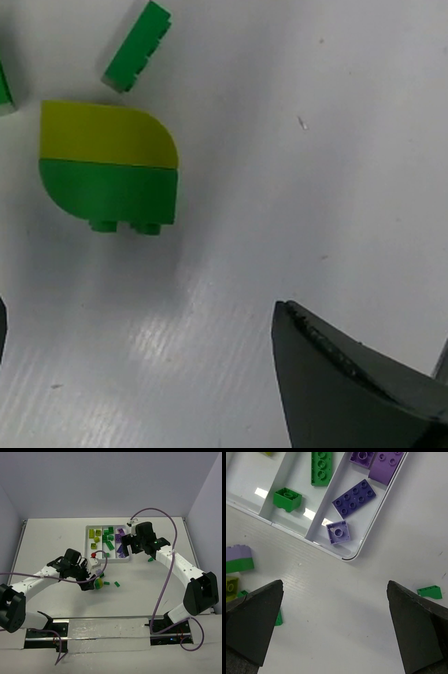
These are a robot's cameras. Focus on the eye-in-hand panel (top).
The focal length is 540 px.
- How far does the camera sit from the thin green lego at (136,47)?
- About 0.194m.
- Find the depth of the surface at (220,288).
- About 0.228m.
- What distance separates the surface at (338,67) from the camera?
- About 0.233m.
- Which one is more in the foreground, the surface at (377,174) or the surface at (143,63)?
- The surface at (143,63).
- Please give distance of the thin green lego at (136,47) from the surface at (220,288).
- About 0.102m.
- is the surface at (236,44) closer than 0.1m to the camera
- No.
- camera to the surface at (252,418) distance pls
- About 0.239m.
